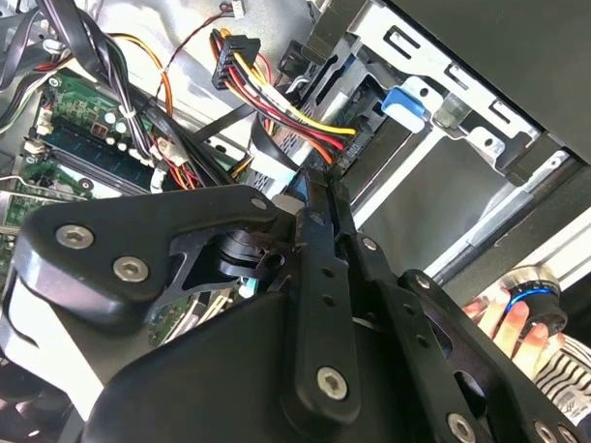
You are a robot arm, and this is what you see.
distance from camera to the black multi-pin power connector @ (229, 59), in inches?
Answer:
6.0 inches
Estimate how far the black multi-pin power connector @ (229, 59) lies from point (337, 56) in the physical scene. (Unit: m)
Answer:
0.070 metres
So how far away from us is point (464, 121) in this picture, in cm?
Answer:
15.3 centimetres
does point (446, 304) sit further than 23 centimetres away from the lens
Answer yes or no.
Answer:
no
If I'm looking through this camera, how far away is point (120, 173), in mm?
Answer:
281 millimetres
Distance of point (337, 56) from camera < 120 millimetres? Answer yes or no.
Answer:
no
